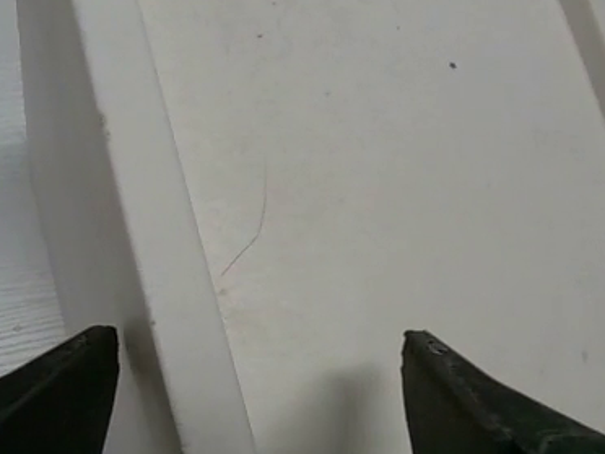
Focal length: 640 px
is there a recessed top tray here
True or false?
True.

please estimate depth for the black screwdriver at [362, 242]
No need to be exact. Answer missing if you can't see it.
missing

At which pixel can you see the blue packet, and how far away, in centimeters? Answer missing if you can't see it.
missing

